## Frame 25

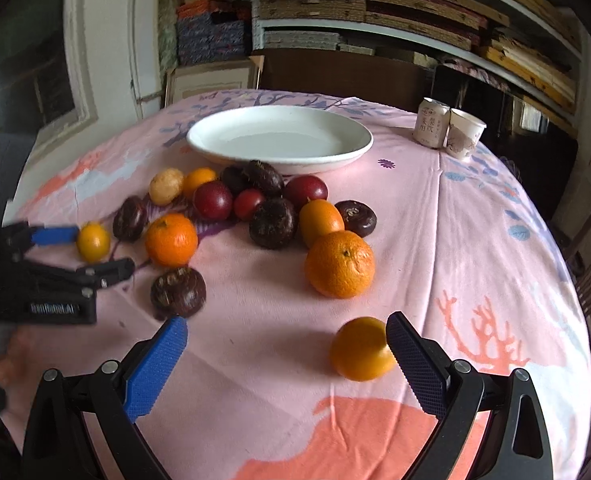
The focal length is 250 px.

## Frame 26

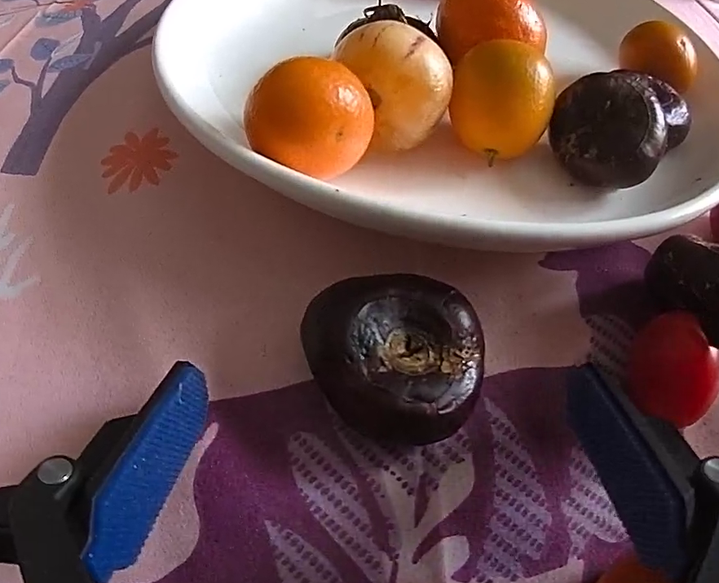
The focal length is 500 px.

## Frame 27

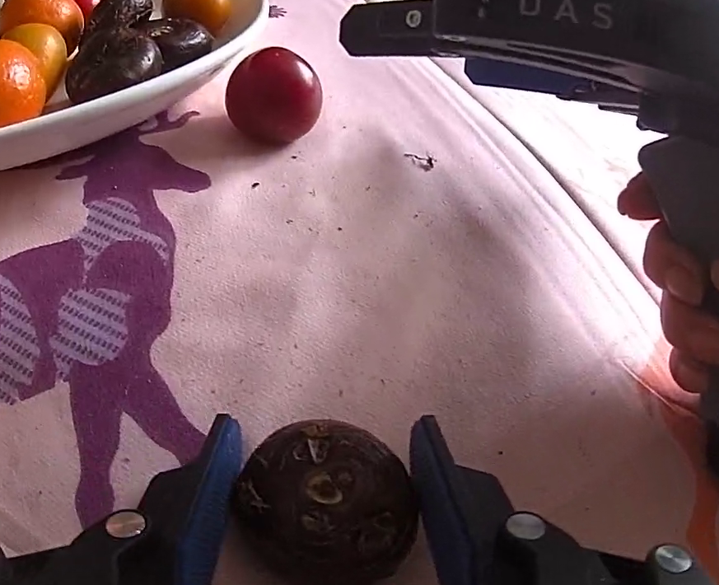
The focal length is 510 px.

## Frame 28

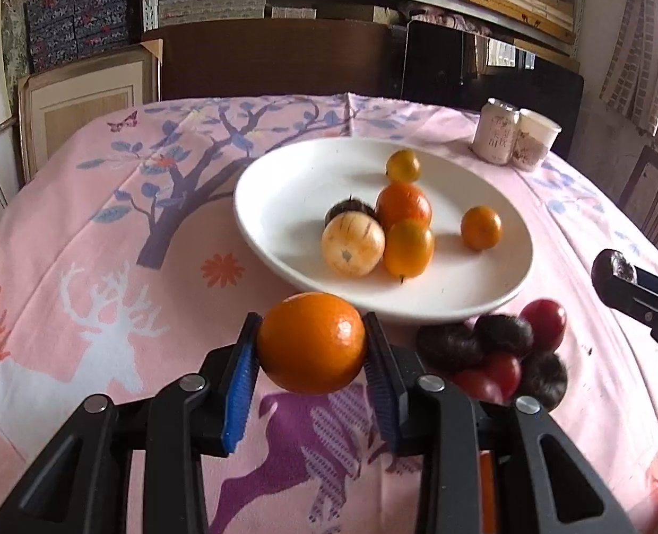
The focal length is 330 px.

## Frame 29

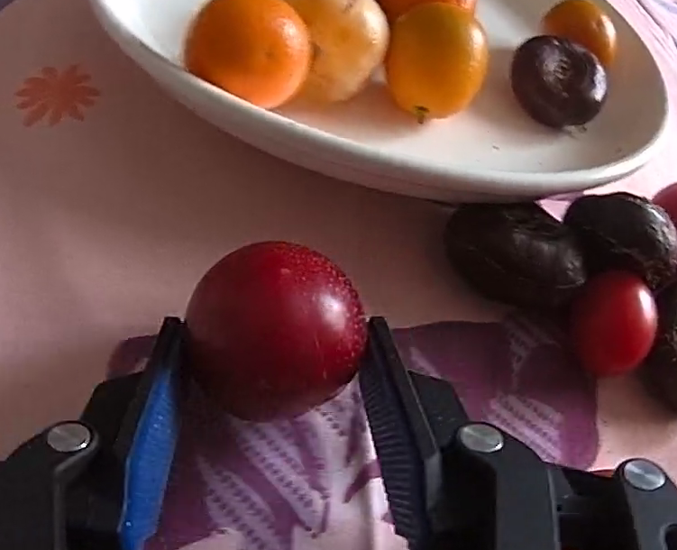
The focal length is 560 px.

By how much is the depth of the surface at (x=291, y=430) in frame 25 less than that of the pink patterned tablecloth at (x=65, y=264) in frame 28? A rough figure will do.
10 cm.
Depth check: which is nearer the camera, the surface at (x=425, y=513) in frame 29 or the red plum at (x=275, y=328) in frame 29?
The surface at (x=425, y=513) in frame 29.
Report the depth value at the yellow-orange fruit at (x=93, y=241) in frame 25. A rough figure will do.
16 cm.
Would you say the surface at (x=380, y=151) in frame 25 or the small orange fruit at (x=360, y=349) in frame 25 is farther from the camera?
The surface at (x=380, y=151) in frame 25.
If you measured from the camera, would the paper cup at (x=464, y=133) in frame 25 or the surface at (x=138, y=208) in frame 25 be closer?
The surface at (x=138, y=208) in frame 25.
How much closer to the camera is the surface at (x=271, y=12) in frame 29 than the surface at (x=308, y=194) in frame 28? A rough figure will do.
16 cm.
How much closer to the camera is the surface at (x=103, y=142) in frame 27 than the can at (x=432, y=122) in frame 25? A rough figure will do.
18 cm.
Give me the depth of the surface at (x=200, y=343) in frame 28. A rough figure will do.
19 cm.
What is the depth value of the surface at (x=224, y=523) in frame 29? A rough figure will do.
11 cm.
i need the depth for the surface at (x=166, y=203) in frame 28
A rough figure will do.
28 cm.
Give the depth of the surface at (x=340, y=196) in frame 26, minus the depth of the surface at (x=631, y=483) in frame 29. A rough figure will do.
4 cm.
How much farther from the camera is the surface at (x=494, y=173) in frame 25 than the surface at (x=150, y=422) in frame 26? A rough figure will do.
24 cm.
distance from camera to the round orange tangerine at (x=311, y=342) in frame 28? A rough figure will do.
10 cm.
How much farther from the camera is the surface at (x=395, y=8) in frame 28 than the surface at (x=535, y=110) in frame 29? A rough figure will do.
78 cm.
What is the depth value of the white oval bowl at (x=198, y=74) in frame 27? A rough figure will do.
17 cm.
